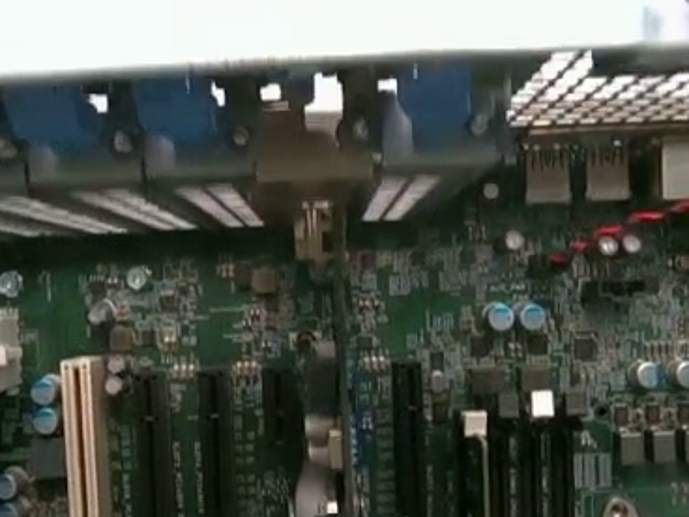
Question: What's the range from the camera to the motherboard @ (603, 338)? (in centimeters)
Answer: 23.7 centimeters

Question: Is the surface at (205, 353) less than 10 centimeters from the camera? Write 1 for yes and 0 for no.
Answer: 0

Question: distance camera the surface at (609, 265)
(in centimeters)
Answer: 23.6 centimeters

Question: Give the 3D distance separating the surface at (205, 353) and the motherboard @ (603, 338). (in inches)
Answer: 5.0 inches

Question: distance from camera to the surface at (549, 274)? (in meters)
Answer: 0.237 meters

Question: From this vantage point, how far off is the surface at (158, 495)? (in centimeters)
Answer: 22.8 centimeters

